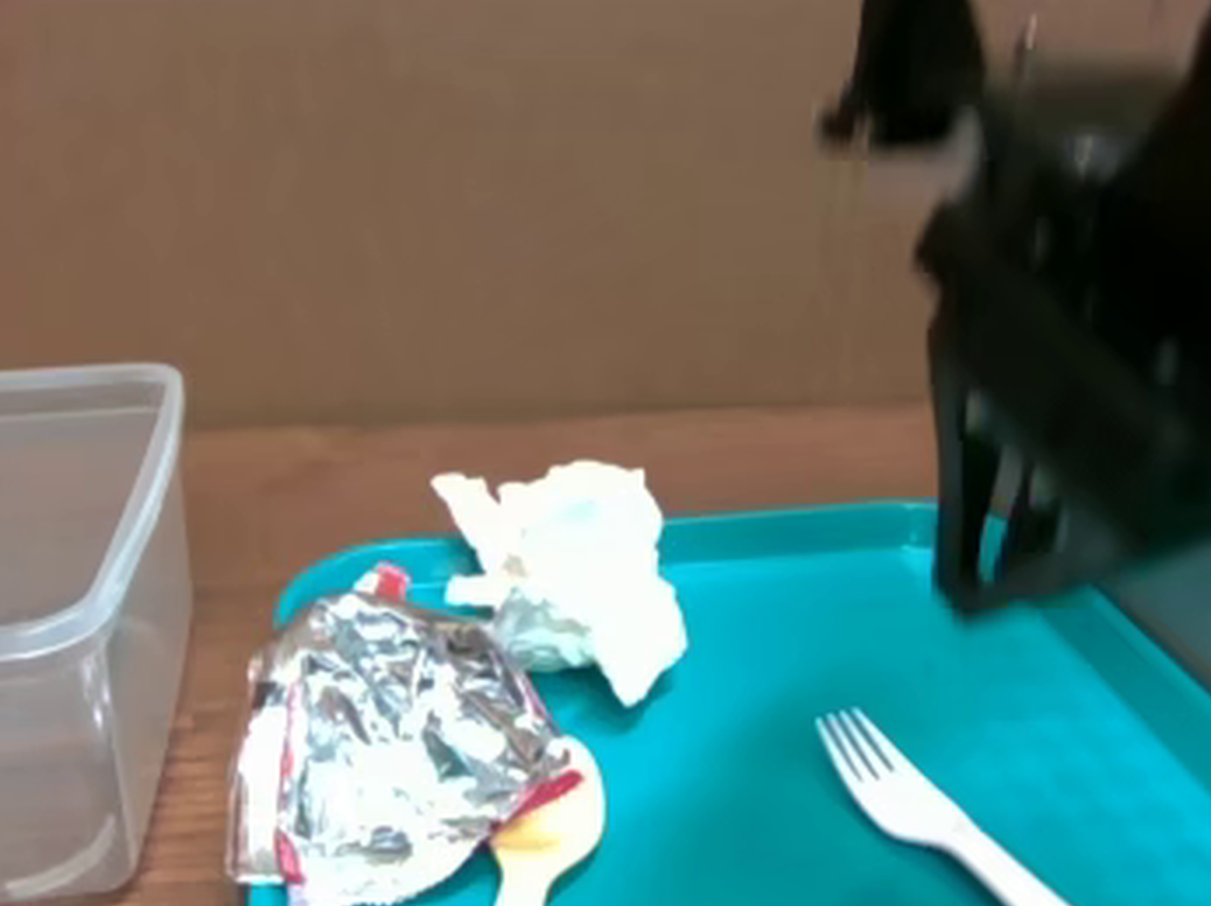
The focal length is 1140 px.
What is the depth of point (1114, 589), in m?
0.419
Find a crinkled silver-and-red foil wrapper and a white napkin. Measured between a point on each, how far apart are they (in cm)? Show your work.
Crinkled silver-and-red foil wrapper: at (400, 753), depth ≈ 31.5 cm
White napkin: at (565, 536), depth ≈ 38.5 cm
Difference in the image plane ≈ 8.0 cm
Depth difference = 38.5 - 31.5 = 7.0 cm
Total distance = sqrt(difference in the image plane^2 + depth difference^2) = sqrt(8.0^2 + 7.0^2) = 10.6 cm
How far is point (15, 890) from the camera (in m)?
0.316
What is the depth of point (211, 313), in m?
0.593
